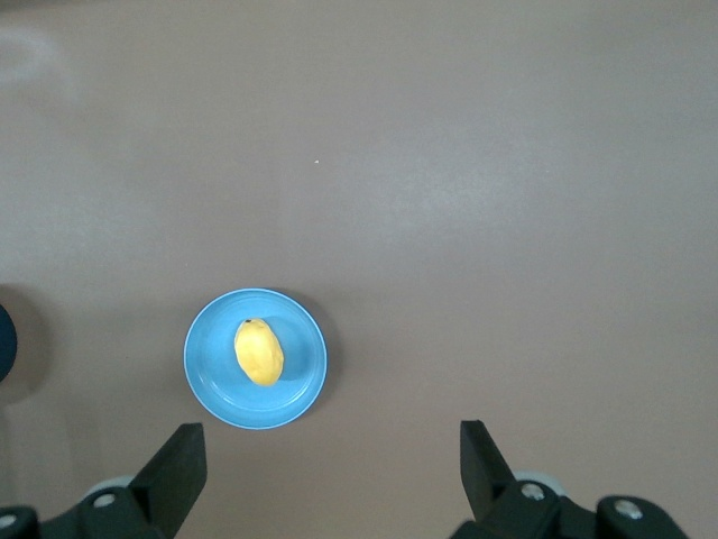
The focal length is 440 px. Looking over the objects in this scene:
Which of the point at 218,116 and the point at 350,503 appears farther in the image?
the point at 350,503

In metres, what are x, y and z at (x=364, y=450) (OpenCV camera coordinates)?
(0.003, 0.257, 0.619)

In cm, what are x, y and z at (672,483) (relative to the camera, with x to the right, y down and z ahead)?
(44.2, 30.1, 61.2)

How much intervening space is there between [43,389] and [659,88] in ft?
3.131

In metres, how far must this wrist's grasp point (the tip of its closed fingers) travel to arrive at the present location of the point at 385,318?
0.443

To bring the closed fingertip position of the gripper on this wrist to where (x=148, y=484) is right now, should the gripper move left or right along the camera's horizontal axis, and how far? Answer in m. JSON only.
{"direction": "left", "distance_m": 0.045}

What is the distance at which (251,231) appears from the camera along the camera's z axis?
23.60 inches

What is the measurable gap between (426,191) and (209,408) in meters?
0.423

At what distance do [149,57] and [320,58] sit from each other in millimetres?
232

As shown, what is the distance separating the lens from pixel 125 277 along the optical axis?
0.609m

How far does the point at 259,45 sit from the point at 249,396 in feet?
1.579

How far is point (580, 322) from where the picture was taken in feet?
1.961

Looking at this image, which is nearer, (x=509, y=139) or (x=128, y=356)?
(x=509, y=139)

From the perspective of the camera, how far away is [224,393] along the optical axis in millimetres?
610

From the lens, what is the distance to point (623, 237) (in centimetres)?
58.7

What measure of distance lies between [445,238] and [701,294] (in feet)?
1.182

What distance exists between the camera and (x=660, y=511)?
0.315 ft

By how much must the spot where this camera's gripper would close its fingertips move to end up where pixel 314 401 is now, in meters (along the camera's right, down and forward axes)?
(-0.053, 0.116, 0.422)

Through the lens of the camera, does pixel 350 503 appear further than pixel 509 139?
Yes

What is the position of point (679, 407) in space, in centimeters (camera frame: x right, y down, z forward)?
(44.6, 19.0, 60.3)

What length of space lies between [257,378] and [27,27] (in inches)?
22.31

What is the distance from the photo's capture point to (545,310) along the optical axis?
0.598m

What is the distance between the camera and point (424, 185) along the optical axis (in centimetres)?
58.9

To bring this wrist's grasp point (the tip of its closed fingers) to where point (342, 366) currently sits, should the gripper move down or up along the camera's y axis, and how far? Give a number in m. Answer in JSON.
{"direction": "down", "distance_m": 0.074}

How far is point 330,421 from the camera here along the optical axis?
0.617m
